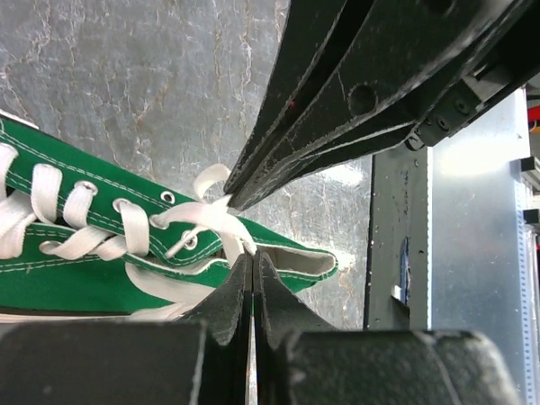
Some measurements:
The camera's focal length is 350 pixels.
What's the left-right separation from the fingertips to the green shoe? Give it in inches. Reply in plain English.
Close to 2.9 inches left.
